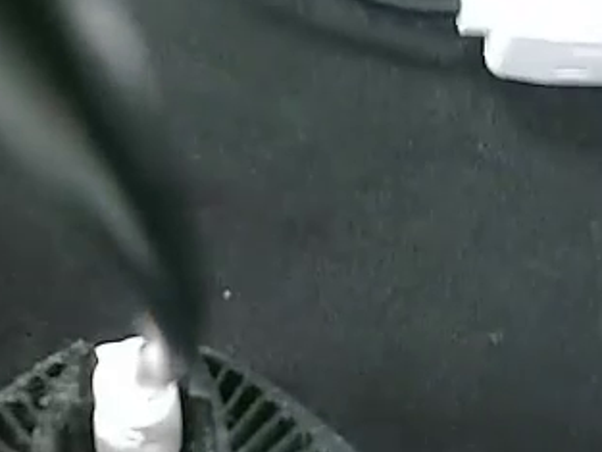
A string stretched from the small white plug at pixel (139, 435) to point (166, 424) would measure 4 mm.
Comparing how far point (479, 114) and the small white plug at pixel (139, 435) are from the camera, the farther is point (479, 114).
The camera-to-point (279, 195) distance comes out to 197 mm.
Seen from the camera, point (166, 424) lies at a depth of 120 mm.
